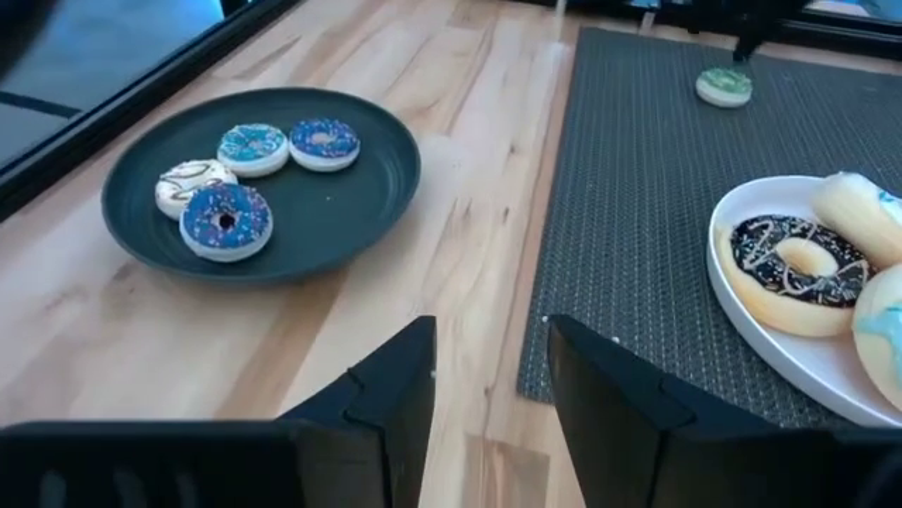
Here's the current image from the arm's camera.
### Determine how far the end effector tips are from the blue donut at column 324, row 138.
0.261 m

### How far ahead of your fingertips is the black plate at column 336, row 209, counting only the way the gripper faces?
0.198 m

### Where is the black plate left-right relative to the gripper fingers, and how far?
0.089 m left

